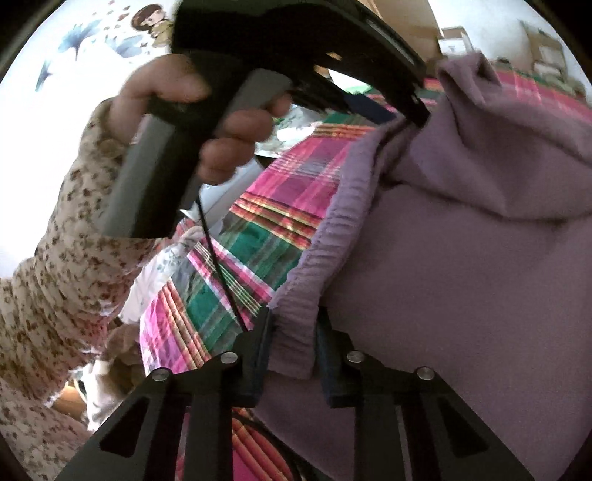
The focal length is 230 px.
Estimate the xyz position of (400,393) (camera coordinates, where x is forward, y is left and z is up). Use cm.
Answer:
(5.8, -3.4, -4.5)

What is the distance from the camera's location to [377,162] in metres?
0.15

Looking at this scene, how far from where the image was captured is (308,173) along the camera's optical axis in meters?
0.22

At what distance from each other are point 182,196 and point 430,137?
166 mm

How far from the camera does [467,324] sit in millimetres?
92

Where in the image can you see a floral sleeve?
[55, 278]

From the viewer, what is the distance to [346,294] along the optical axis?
14.0 cm

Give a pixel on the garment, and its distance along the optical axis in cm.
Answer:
[462, 278], 10.5 cm

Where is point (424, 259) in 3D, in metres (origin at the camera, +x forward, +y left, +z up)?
(0.123, -0.079, -0.003)

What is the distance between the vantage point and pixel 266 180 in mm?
258

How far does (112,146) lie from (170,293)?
0.20m

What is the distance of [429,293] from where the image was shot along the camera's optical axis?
11.3cm

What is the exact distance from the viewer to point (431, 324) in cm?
10.4

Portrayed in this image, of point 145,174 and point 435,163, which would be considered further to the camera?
point 435,163

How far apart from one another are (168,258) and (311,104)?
66.9 centimetres

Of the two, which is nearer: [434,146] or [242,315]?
[434,146]

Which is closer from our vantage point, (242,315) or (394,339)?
(394,339)

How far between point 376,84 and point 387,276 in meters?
0.12

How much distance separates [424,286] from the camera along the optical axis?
0.12 meters
